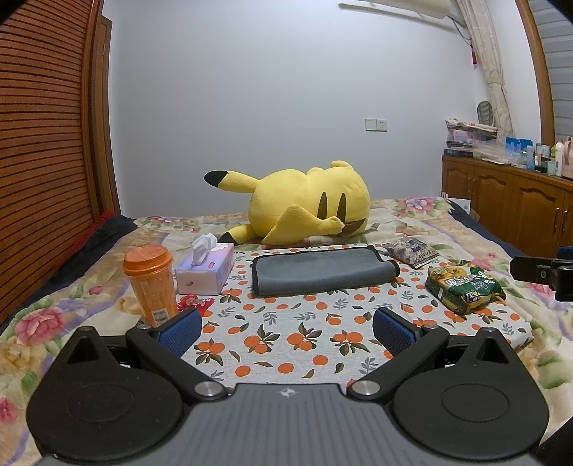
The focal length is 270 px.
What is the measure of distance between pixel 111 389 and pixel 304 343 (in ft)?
1.154

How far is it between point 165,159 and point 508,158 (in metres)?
2.306

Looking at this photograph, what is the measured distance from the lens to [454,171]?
1.699 m

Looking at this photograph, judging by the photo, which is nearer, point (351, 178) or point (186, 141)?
point (351, 178)

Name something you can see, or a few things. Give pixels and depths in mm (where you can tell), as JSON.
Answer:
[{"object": "orange-print cloth", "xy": [286, 333], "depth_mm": 403}, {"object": "red wrapper", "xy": [193, 303]}, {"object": "orange cup", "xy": [150, 283], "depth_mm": 355}, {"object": "tissue box", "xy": [203, 271], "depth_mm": 502}, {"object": "grey towel", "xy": [322, 271], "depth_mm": 565}, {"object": "yellow plush toy", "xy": [308, 208]}]

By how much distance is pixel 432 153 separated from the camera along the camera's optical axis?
181.2 cm

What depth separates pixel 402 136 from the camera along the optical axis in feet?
5.789

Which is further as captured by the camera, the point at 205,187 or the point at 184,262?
the point at 205,187

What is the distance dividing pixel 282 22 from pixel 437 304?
201.9 centimetres

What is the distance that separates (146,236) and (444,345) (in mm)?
960

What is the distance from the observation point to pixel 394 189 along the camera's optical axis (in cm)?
191.5

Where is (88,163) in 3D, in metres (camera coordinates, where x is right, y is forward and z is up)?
(-0.749, 0.752, 0.317)

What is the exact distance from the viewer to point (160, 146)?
168.4 cm

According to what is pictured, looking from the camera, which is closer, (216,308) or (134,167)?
(216,308)

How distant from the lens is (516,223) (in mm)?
1110

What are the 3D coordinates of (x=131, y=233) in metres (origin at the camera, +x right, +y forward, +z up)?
(-0.580, 0.859, 0.056)

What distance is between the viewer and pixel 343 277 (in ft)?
1.720

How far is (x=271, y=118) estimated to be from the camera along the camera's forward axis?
1683 millimetres
